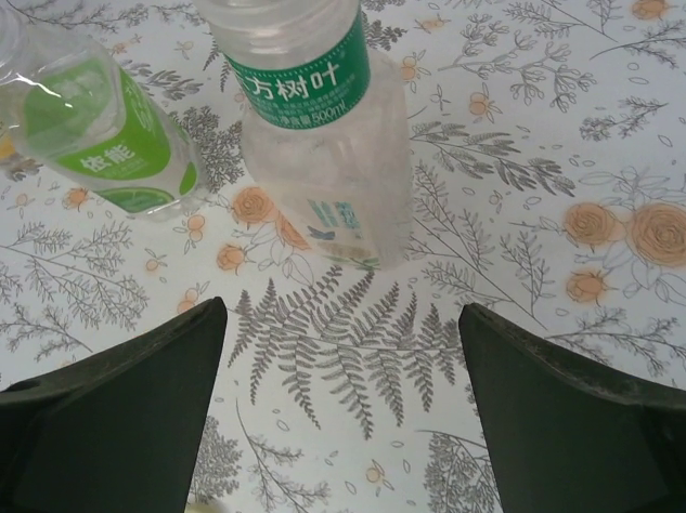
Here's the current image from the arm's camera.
**Question:** between the spot at pixel (160, 231) and the spot at pixel (434, 495) which is further from camera
[A] the spot at pixel (434, 495)
[B] the spot at pixel (160, 231)
**Answer:** B

**Question:** between the spot at pixel (223, 468) and the spot at pixel (149, 397) which is further from camera
[A] the spot at pixel (223, 468)
[B] the spot at pixel (149, 397)
**Answer:** A

**Question:** between the spot at pixel (224, 221) and the spot at pixel (418, 417) which is further from camera
[A] the spot at pixel (224, 221)
[B] the spot at pixel (418, 417)
**Answer:** A

